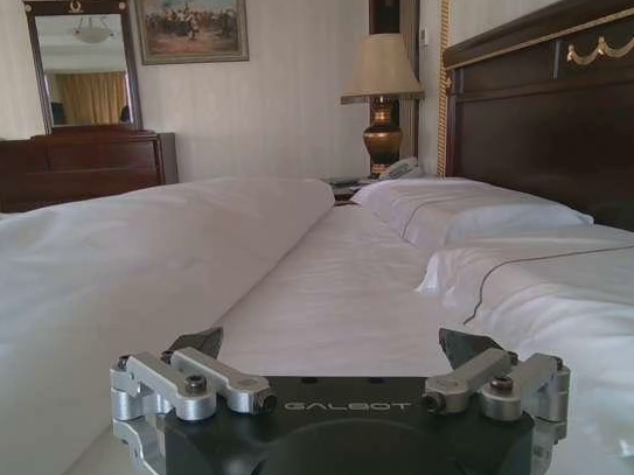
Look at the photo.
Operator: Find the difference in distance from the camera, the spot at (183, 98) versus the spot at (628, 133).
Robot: 2.50 m
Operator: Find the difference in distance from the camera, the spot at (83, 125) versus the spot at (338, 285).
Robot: 2.47 m
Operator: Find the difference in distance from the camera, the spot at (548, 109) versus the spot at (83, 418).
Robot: 0.83 m
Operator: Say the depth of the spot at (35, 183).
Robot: 3.07 m
